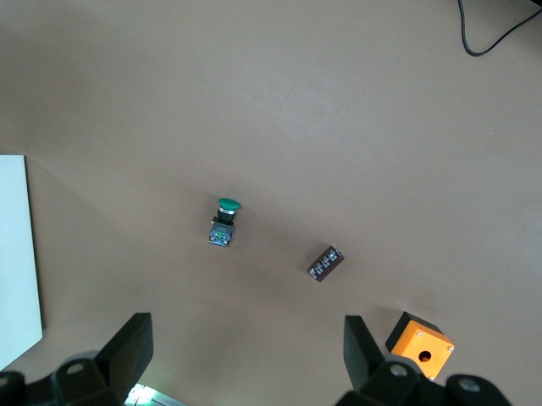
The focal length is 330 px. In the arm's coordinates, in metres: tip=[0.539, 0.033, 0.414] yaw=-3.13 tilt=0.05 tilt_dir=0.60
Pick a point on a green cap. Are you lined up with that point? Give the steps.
Green cap: at (226, 203)
Where the gripper would land: (273, 204)
Gap right in the image ~ -0.079 m
Gap up in the image ~ 0.006 m
Image right, in the arm's axes = (cos(yaw), sin(yaw)) = (cos(-3.13), sin(-3.13)) = (-1.000, -0.012)
Image up, in the arm's axes = (-sin(yaw), cos(yaw)) = (0.012, -1.000)
Move = gap right * image right + gap up * image up = -0.079 * (-1.000, -0.012) + 0.006 * (0.012, -1.000) = (0.079, -0.005) m
Target = tip + move = (0.539, 0.033) + (0.079, -0.005) = (0.618, 0.028) m
Distance to move = sqrt(0.079**2 + (-0.005)**2) = 0.079 m
Lined up (within 0.02 m)? 0.079 >= 0.02, so no
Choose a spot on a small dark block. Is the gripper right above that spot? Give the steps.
Small dark block: at (328, 261)
Where the gripper would land: (273, 204)
Gap right in the image ~ 0.093 m
Gap up in the image ~ -0.096 m
Image right, in the arm's axes = (cos(yaw), sin(yaw)) = (cos(-3.13), sin(-3.13)) = (-1.000, -0.012)
Image up, in the arm's axes = (-sin(yaw), cos(yaw)) = (0.012, -1.000)
Move = gap right * image right + gap up * image up = 0.093 * (-1.000, -0.012) + (-0.096) * (0.012, -1.000) = (-0.094, 0.095) m
Target = tip + move = (0.539, 0.033) + (-0.094, 0.095) = (0.445, 0.128) m
Distance to move = sqrt((-0.094)**2 + 0.095**2) = 0.134 m
Lined up (within 0.02 m)? 0.134 >= 0.02, so no
